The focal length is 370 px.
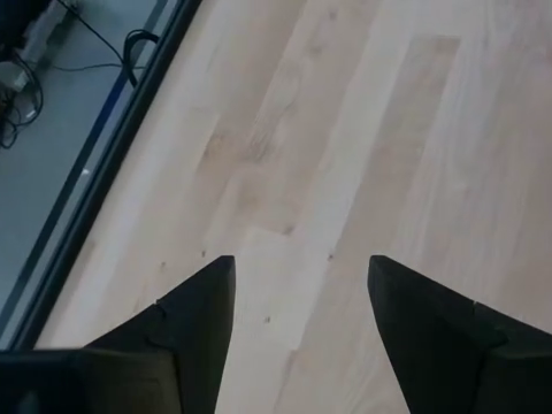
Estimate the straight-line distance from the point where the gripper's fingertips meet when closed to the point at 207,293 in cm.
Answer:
3.9

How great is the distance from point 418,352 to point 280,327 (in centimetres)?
28.7

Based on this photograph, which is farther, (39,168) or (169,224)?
(39,168)

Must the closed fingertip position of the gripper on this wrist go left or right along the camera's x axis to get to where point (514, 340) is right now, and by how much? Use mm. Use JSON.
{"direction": "right", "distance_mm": 30}

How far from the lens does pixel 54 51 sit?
80.43 inches

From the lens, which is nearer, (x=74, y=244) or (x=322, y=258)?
(x=322, y=258)

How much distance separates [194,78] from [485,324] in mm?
479

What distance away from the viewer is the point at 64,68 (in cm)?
196.9

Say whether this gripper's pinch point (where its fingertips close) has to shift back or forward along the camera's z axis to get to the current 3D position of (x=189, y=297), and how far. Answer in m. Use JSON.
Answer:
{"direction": "back", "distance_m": 0.033}

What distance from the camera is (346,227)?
1.181ft

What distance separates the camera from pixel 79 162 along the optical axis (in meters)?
1.723

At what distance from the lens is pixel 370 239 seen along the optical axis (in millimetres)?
349

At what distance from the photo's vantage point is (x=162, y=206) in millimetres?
438

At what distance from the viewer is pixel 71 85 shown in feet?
6.266

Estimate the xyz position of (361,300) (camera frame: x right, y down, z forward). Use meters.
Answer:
(0.077, 0.085, 0.335)

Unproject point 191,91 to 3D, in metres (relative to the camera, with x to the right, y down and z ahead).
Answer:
(-0.109, -0.148, 0.478)

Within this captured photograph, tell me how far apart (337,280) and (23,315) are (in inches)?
14.73

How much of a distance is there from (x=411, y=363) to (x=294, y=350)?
27.8 cm

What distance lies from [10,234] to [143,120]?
5.514 ft

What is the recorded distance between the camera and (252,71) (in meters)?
0.455

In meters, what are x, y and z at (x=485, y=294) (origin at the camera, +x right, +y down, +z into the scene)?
(0.172, 0.072, 0.305)

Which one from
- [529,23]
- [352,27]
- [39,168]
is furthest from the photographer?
[39,168]

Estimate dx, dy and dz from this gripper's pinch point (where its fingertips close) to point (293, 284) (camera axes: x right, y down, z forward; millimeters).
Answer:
(9, 55, 250)

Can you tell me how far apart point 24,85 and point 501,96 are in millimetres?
2295

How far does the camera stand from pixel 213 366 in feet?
0.263

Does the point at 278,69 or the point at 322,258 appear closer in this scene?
the point at 322,258

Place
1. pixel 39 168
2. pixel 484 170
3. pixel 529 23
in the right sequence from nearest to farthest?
pixel 484 170 → pixel 529 23 → pixel 39 168
